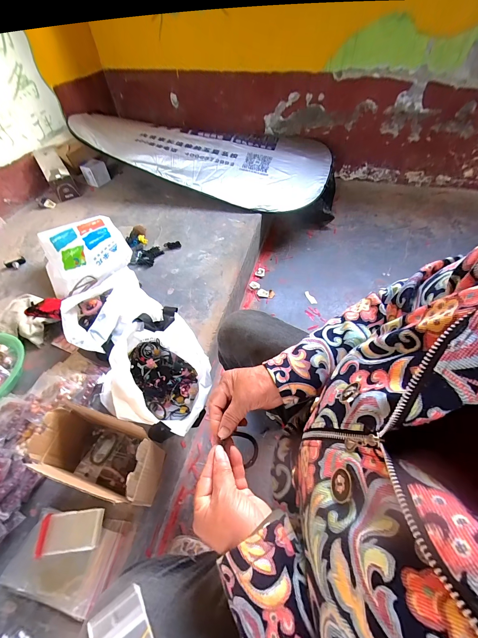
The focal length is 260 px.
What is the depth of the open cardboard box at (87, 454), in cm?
51.4
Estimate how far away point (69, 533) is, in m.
0.52
